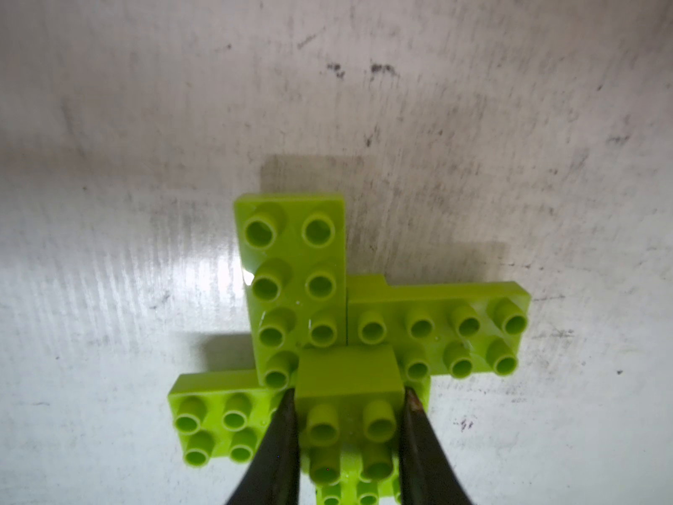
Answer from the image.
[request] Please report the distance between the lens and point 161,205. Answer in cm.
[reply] I'd estimate 9.8 cm.
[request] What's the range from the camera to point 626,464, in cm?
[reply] The depth is 16.3 cm.
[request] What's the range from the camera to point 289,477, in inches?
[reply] It's roughly 3.1 in from the lens.
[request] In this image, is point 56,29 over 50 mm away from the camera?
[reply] yes
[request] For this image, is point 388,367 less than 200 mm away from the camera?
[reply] yes
